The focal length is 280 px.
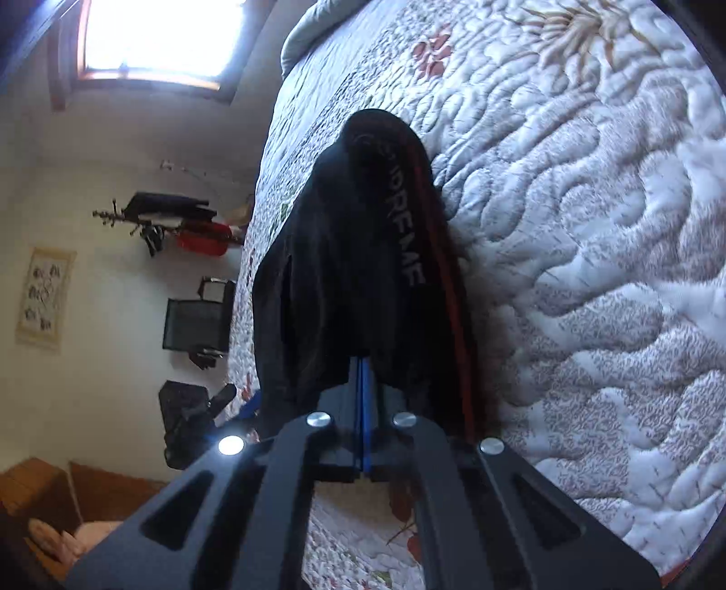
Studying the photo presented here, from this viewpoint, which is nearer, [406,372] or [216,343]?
[406,372]

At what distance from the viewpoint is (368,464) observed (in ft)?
0.225

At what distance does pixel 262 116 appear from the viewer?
69.06 inches

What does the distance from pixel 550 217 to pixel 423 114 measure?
0.460 ft

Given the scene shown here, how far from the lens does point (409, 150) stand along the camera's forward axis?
130 millimetres

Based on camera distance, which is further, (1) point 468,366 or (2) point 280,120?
(2) point 280,120

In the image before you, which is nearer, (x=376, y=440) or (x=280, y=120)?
(x=376, y=440)

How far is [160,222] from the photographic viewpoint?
64.51 inches

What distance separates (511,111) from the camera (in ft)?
0.343

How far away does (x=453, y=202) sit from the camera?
136 millimetres

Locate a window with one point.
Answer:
(159, 36)

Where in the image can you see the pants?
(363, 253)

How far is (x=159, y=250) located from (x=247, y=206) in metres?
0.897

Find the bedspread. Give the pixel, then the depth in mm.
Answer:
(590,226), 73 mm

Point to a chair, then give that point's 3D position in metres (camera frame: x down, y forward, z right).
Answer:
[195, 327], at (0.230, 1.859, -1.304)

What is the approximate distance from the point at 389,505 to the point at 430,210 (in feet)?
0.586

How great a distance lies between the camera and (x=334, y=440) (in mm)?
77

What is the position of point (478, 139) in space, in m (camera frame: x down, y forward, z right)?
(-0.086, 0.124, 0.061)

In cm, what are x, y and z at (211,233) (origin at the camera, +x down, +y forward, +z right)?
(-51.4, 195.3, -123.3)

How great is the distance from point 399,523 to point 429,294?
0.145m

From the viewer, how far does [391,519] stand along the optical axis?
0.455 feet
